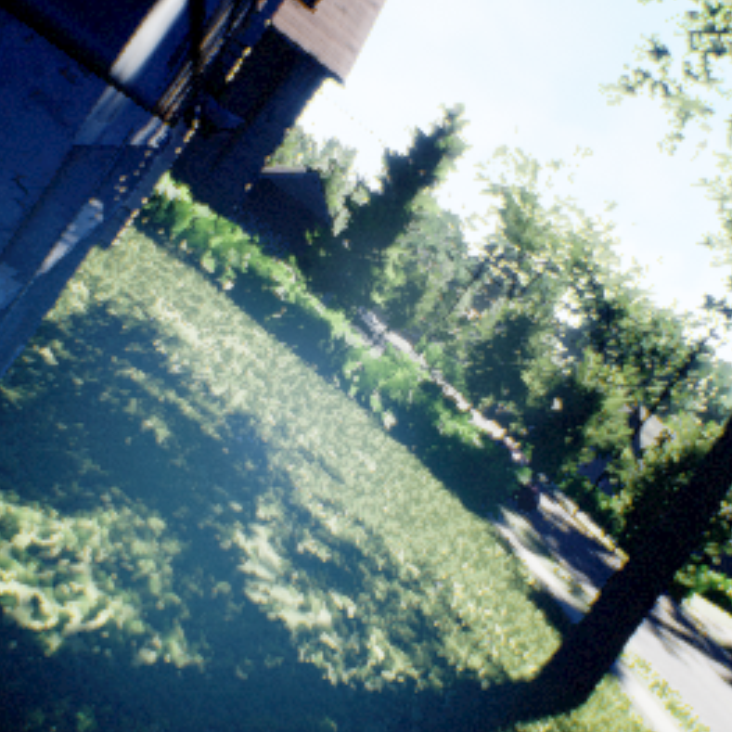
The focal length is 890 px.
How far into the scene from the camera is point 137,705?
486cm

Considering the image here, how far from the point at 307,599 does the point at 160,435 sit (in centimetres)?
240

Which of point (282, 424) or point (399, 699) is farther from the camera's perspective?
point (282, 424)

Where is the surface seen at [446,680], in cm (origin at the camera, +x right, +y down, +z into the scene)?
(82, 319, 917)

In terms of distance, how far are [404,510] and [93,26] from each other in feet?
52.7

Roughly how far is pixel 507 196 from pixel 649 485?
56.1m

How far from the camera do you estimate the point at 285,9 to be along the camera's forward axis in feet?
91.9

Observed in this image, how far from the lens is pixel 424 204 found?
172 ft

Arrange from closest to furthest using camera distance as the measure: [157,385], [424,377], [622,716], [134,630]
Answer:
[134,630] < [157,385] < [622,716] < [424,377]

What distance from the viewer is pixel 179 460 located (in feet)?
29.6

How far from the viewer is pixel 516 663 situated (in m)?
12.9

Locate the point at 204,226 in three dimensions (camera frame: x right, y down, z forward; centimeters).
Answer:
(-450, -389, 2466)

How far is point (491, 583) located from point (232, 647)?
1246 cm

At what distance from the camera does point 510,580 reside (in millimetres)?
20160

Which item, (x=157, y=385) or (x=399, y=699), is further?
(x=157, y=385)

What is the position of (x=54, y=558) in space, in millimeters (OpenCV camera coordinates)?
(-1990, 1221, 5697)

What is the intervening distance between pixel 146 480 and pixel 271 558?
153cm

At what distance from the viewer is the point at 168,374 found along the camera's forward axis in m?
11.7

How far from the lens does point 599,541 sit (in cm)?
4268

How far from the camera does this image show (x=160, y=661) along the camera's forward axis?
546 cm

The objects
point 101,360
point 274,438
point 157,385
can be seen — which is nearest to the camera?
point 101,360

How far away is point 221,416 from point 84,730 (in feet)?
25.3

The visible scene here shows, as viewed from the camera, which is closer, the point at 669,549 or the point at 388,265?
the point at 669,549
